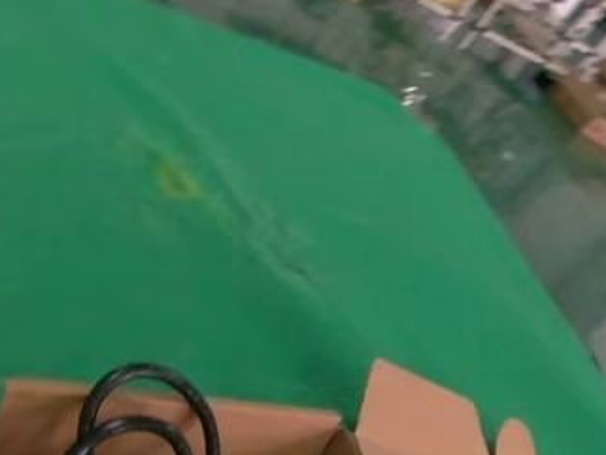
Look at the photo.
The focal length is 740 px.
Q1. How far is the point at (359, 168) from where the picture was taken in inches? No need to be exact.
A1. 29

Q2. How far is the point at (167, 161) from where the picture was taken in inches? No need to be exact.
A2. 22

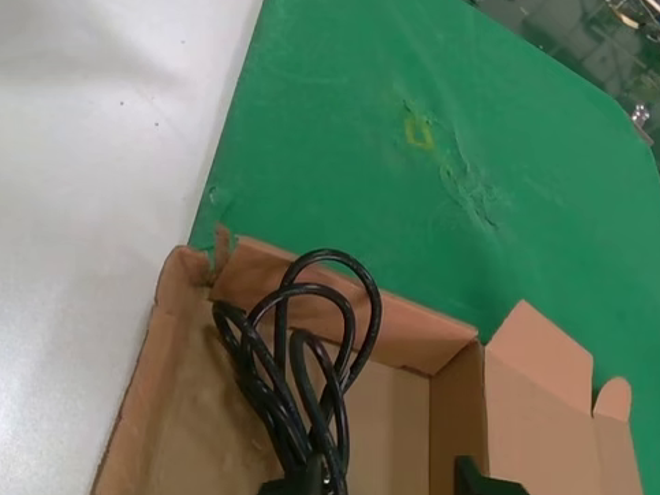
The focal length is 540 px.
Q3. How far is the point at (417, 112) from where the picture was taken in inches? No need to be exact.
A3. 21

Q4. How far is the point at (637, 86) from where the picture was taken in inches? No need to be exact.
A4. 125

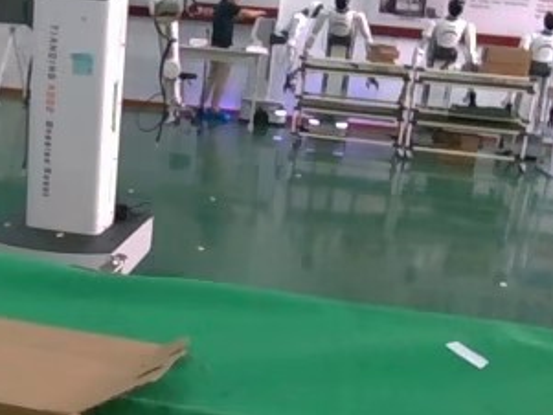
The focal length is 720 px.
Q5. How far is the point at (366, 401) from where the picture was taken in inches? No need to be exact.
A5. 23

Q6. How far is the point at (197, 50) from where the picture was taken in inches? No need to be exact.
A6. 240

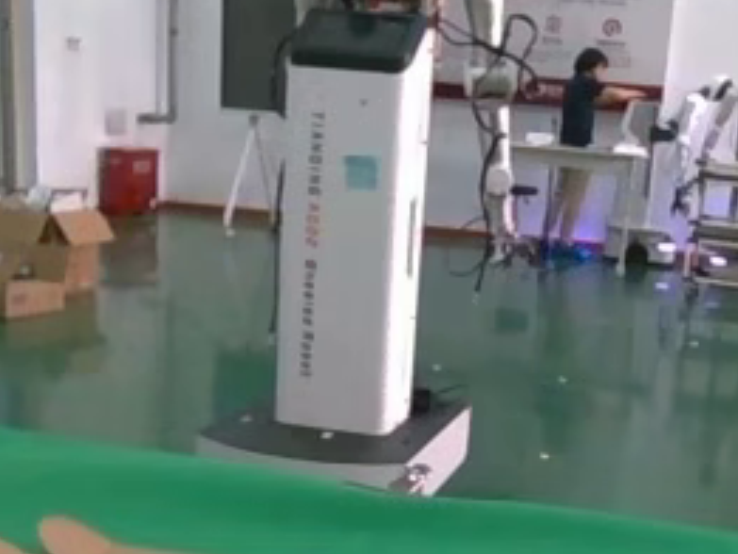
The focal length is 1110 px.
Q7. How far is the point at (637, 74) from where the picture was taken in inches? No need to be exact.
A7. 252

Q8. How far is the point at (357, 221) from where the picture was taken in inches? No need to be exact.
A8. 100

